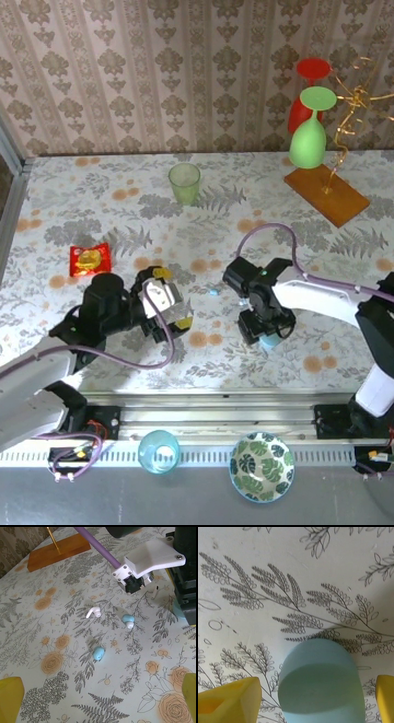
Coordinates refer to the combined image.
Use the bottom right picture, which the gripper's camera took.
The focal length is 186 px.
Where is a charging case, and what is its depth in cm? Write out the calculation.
Pixel: (317, 680)
Edge pixels: (278, 683), (360, 683)
Apparent span = 360 - 278 = 82 px
Real span ~ 3.8 cm
Depth = focal length * real span / apparent span = 186 * 3.8 / 82 = 8.6 cm
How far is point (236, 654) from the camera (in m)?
0.102
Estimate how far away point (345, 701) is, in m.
0.084
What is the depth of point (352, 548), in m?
0.081
